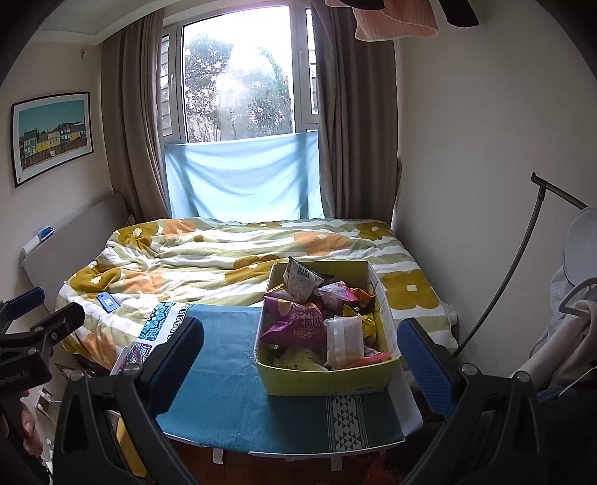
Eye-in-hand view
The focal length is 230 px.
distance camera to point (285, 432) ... 33.1 cm
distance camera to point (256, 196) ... 168.5 cm
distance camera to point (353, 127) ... 129.6 cm
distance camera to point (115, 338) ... 71.4 cm
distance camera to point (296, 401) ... 39.0 cm
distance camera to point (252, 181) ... 162.6 cm
